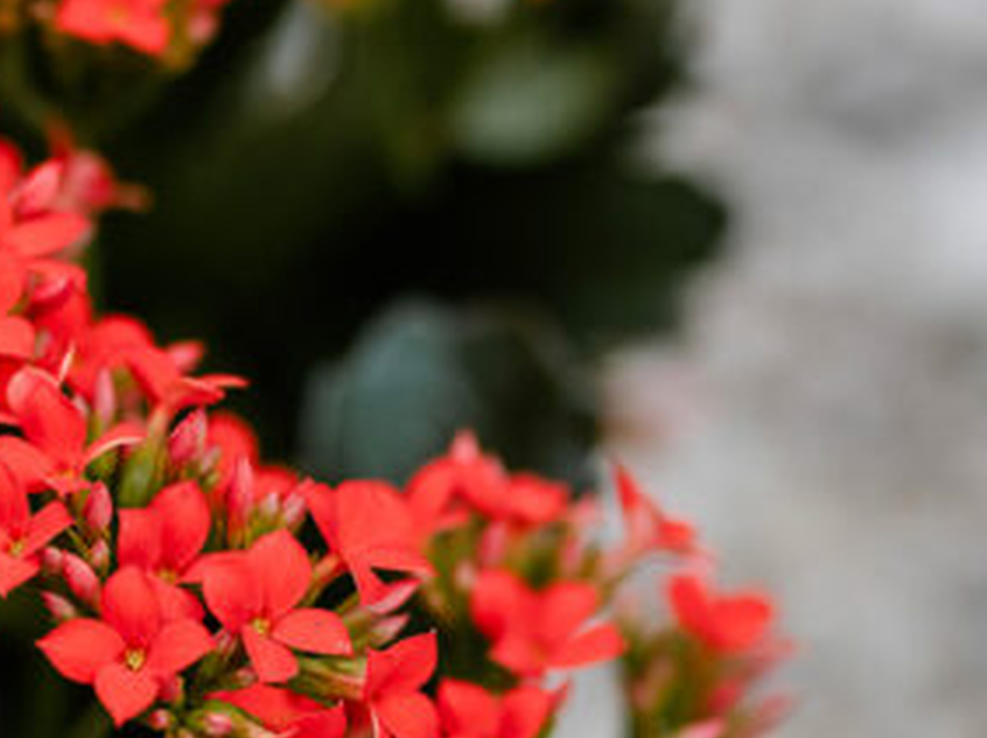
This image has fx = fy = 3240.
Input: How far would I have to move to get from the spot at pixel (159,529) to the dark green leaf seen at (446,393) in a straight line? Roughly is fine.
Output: 0.09 metres
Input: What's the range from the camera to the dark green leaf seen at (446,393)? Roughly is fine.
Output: 0.33 metres
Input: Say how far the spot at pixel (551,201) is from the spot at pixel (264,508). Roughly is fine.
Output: 0.14 metres
